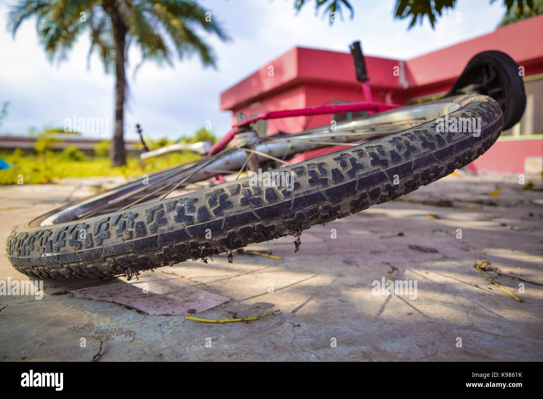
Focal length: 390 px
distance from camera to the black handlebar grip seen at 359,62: 989 mm
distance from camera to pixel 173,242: 449 mm
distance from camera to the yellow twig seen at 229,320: 457 mm
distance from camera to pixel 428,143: 480 mm
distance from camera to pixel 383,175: 455 mm
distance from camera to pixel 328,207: 446 mm
